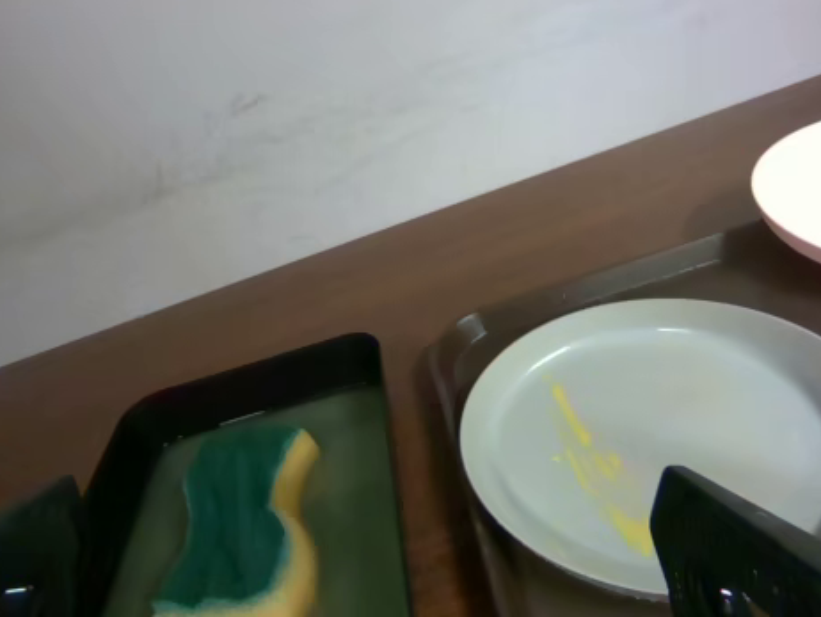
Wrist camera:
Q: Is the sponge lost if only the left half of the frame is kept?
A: No.
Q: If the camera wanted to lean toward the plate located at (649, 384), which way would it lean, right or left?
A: Right.
